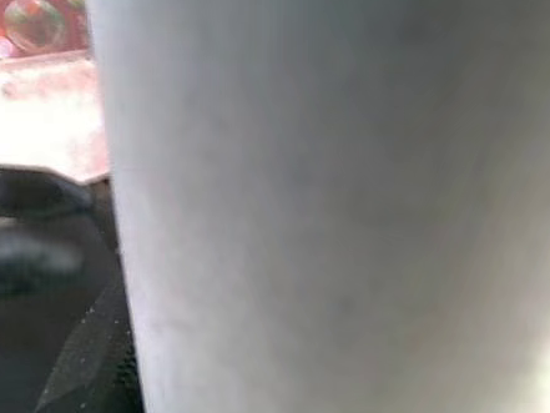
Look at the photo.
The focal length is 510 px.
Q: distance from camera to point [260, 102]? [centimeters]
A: 4.2 centimeters.
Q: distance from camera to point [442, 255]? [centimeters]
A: 4.6 centimeters.
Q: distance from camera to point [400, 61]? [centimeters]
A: 3.9 centimeters.
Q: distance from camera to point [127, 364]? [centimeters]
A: 6.6 centimeters.
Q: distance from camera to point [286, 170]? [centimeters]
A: 4.4 centimeters.
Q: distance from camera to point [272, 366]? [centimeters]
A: 5.3 centimeters.
